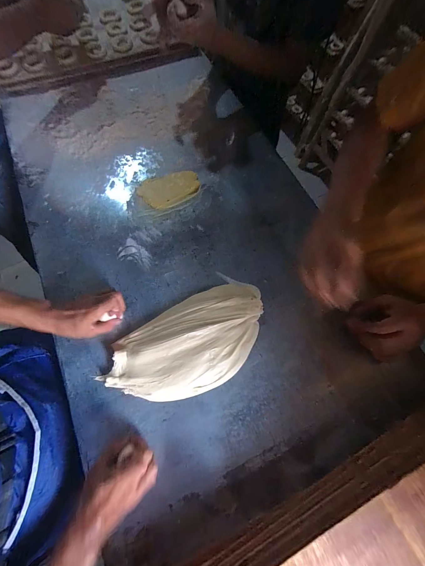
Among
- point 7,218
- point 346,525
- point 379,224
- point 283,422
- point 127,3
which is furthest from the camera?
point 127,3

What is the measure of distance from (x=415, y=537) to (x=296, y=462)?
14.3 centimetres

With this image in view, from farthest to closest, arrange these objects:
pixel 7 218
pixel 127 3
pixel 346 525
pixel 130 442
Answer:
pixel 127 3 → pixel 7 218 → pixel 130 442 → pixel 346 525

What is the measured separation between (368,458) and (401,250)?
358 millimetres

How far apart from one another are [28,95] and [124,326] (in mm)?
852

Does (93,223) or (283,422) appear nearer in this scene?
(283,422)

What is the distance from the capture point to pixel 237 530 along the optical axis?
0.389 meters

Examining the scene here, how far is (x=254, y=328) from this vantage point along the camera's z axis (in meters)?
0.491

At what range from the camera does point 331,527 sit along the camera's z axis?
1.130 ft

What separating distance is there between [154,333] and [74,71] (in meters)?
0.885

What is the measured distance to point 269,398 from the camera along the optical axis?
0.462 metres

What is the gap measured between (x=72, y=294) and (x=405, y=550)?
1.998 feet

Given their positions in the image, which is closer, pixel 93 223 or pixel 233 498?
pixel 233 498

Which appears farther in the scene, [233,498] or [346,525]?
[233,498]

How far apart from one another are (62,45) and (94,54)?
11.1 cm

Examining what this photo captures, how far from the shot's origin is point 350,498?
368 mm

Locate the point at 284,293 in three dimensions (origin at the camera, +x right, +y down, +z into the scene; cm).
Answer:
(14.3, 1.9, 53.4)

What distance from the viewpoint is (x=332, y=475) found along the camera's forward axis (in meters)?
0.416

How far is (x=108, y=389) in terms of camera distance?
17.06 inches

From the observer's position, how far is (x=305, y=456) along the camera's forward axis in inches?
17.16

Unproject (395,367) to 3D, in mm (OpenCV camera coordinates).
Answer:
(313, 146, 479)

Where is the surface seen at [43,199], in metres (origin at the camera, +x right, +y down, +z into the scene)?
(-0.404, -0.199, 0.537)

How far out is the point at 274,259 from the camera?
552 mm
